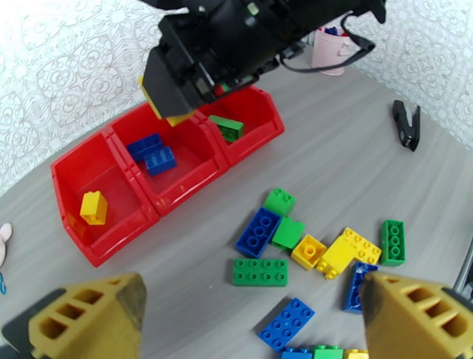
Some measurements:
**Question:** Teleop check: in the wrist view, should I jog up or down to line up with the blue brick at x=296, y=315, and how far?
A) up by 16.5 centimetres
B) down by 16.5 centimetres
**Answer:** B)

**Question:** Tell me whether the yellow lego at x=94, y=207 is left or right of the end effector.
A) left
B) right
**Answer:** A)

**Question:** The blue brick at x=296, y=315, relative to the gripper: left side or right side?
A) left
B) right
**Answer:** B)

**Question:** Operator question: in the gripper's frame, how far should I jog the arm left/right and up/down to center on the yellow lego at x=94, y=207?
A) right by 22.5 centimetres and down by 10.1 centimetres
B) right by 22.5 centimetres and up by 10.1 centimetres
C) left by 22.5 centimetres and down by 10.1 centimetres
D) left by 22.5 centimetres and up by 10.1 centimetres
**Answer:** C)

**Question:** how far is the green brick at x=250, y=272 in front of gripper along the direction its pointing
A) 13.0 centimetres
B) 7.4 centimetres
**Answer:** A)

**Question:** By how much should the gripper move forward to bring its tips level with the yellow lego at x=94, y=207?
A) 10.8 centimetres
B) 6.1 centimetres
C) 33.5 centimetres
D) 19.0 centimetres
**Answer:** D)

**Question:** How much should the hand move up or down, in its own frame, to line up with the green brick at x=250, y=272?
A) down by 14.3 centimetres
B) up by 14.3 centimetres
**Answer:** A)

